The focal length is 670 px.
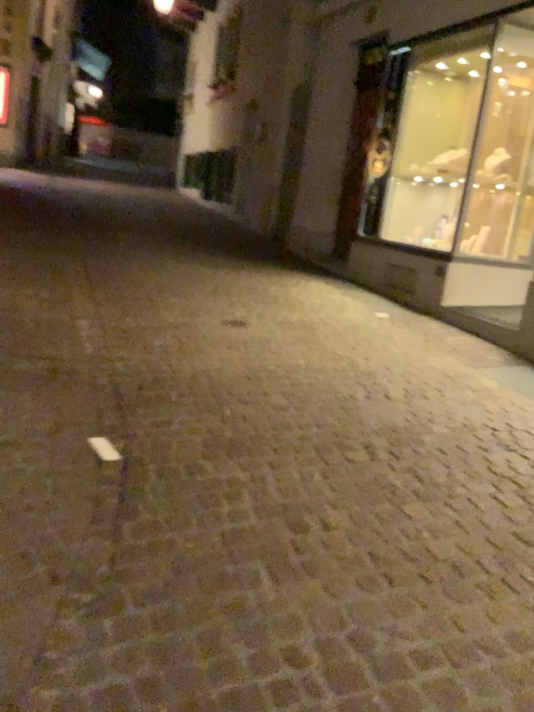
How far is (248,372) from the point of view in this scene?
3650 mm

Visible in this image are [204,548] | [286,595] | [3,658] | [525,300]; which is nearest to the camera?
[3,658]

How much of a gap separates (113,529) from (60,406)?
928 millimetres

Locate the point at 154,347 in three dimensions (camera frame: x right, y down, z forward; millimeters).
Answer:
(-646, -50, 3881)

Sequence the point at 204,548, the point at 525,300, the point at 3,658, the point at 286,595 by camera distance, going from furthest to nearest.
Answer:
the point at 525,300, the point at 204,548, the point at 286,595, the point at 3,658

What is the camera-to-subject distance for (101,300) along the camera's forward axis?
4.70 metres

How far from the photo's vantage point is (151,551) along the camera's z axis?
2.08 m

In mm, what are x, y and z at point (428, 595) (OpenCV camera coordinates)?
(465, 692, 1969)

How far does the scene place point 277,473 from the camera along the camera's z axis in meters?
2.61

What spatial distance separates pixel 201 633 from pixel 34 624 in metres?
0.43

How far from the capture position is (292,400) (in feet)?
10.9

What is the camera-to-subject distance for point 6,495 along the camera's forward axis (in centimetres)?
224

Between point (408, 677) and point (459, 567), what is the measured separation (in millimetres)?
529

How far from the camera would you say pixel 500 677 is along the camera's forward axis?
1.68 meters

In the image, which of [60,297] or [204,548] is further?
[60,297]

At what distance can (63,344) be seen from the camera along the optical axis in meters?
3.70

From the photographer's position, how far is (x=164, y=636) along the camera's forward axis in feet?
5.76

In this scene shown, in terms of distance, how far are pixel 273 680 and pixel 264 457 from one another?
3.77ft

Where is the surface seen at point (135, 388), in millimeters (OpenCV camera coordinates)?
(-633, 155, 3264)

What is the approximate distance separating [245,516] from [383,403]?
131 centimetres

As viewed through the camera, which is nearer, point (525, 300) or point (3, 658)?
point (3, 658)

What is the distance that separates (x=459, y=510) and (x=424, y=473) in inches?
11.1

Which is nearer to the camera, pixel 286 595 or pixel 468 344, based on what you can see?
pixel 286 595
